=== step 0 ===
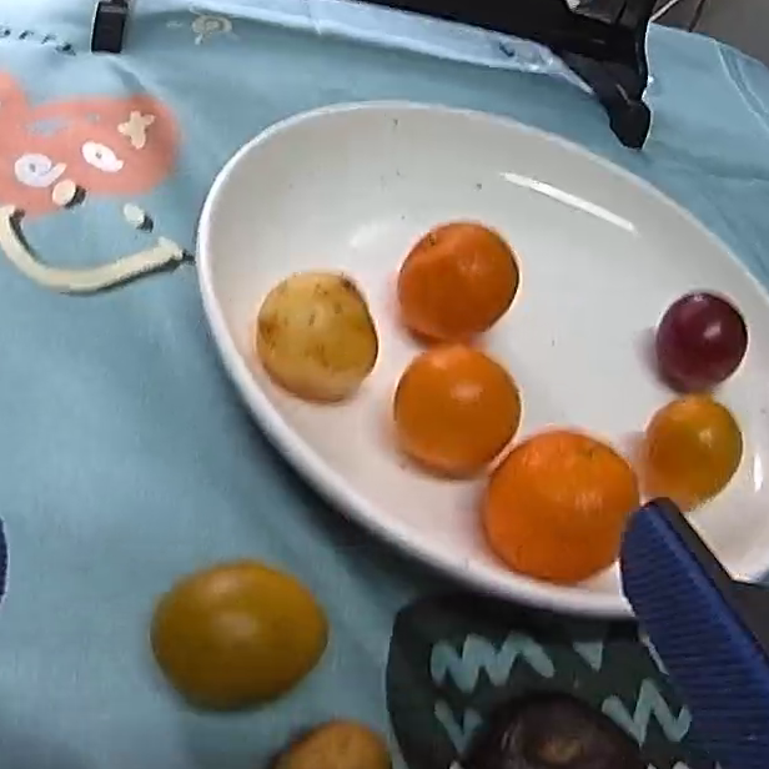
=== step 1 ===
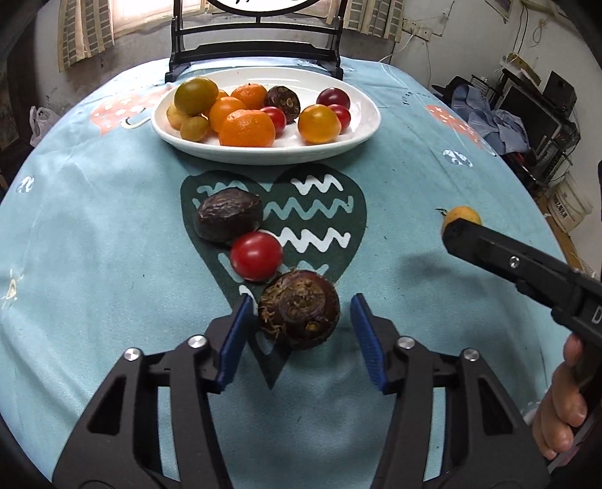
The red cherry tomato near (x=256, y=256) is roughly 27 mm across.
